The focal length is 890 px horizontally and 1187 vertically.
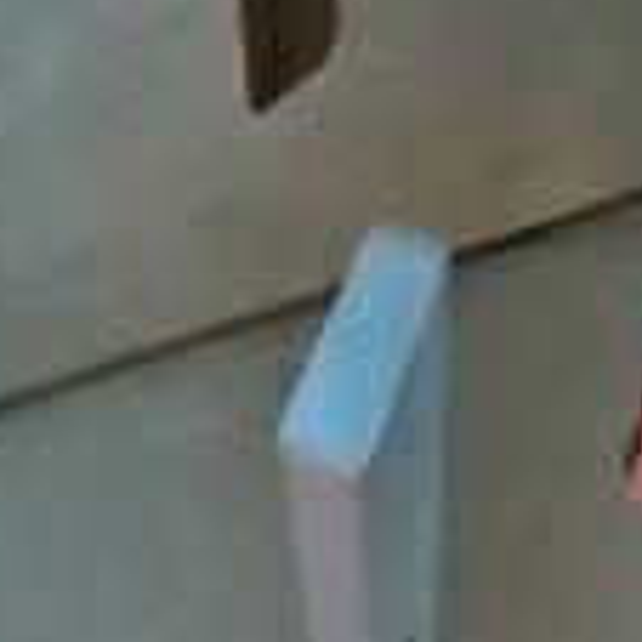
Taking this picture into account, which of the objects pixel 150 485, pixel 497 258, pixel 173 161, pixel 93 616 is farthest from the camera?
pixel 497 258

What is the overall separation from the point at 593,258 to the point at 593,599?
0.123 metres

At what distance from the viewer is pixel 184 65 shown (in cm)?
34.8

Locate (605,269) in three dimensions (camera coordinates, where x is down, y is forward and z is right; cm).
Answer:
(-1.6, 36.5, 11.8)

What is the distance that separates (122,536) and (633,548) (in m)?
0.179

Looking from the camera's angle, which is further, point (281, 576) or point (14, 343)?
point (14, 343)

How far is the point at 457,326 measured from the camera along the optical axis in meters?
0.355

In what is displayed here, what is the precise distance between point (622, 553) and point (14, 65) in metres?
0.254

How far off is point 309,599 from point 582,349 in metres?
0.205

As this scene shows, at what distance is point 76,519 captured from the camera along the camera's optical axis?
0.322m

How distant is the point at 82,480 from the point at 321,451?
210 mm

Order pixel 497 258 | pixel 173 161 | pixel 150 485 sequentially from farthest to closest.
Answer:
1. pixel 497 258
2. pixel 173 161
3. pixel 150 485

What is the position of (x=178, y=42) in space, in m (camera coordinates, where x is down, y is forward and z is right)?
(-0.078, 0.347, -0.053)

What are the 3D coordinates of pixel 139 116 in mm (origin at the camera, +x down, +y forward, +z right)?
(-57, 347, -68)

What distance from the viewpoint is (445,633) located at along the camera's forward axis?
11.28 inches

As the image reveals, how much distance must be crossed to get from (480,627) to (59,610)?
142mm

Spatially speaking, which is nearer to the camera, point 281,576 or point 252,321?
point 281,576

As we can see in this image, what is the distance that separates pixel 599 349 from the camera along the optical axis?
0.343 meters

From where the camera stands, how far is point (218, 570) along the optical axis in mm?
307

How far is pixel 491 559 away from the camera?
0.299 m

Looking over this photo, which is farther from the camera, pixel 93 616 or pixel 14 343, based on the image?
pixel 14 343

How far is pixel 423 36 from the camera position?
36.0 cm

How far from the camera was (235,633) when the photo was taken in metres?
0.293
